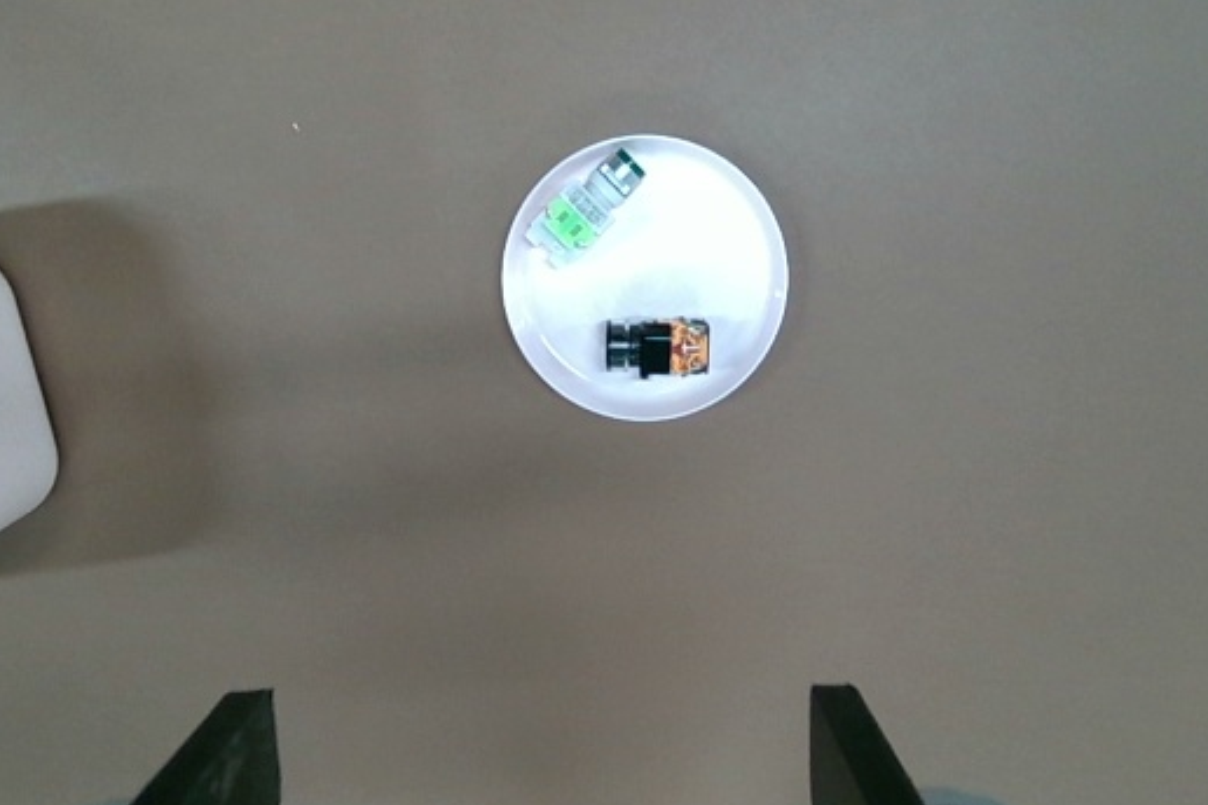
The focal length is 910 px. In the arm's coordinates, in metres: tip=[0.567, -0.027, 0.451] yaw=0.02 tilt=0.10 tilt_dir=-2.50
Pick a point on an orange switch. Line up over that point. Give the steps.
Orange switch: at (661, 349)
Where the gripper would land: (634, 350)
Error right in the picture ≈ 0.017 m
Error up in the picture ≈ 0.001 m
Picture right, in the arm's axes = (cos(yaw), sin(yaw)) = (cos(0.02), sin(0.02)) = (1.000, 0.020)
Picture up, in the arm's axes = (-sin(yaw), cos(yaw)) = (-0.020, 1.000)
Move = error right × picture right + error up × picture up = 0.017 × (1.000, 0.020) + 0.001 × (-0.020, 1.000) = (0.017, 0.001) m
Target = tip + move = (0.567, -0.027) + (0.017, 0.001) = (0.584, -0.026) m
Distance to move = √(0.017² + 0.001²) = 0.017 m
Lined up before moving (within 0.02 m)? 0.017 < 0.02, so yes
